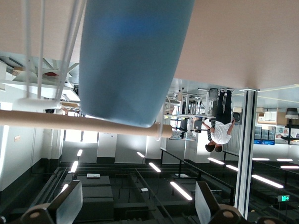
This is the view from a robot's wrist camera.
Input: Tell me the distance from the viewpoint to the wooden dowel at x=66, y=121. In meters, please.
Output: Close to 0.170 meters.
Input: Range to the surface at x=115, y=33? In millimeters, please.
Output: Its depth is about 132 millimeters.
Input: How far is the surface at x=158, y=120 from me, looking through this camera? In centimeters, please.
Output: About 19.9 centimeters from the camera.
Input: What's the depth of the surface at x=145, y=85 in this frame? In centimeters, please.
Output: Depth: 14.4 centimeters.
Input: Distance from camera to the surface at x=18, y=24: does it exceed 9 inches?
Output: Yes
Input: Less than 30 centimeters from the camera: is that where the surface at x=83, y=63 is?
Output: Yes
